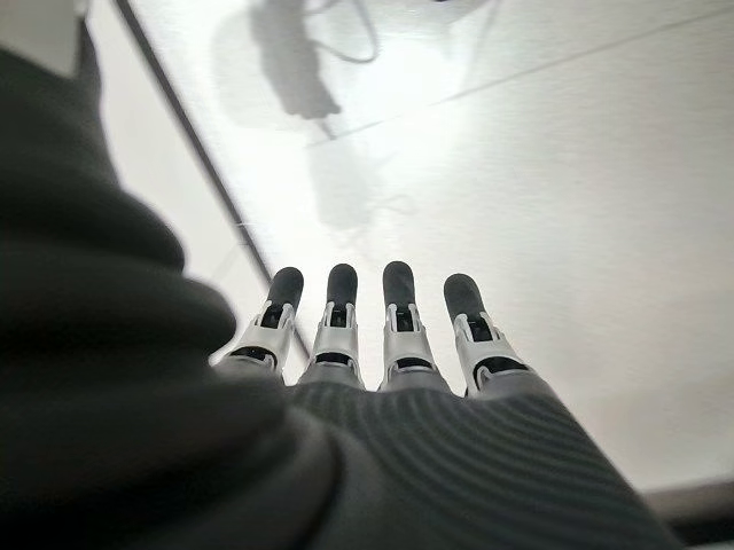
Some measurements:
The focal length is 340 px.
**Please report how much more distance separates the camera from the spot at x=576, y=370 than from the pale floor at pixel x=551, y=173.**
19.6 centimetres

**For this image, determine the depth of the spot at x=562, y=314.**
67.5 centimetres

**Need depth of the spot at x=595, y=141 from the camera.**
52.5 centimetres

**Tell me if the spot at x=141, y=81 is farther away than the spot at x=688, y=265.**
no

**Distance from the pale floor at pixel x=551, y=173 to the spot at x=595, y=141?**
7.5 centimetres

**Range to the spot at x=526, y=135?**
52.4 centimetres

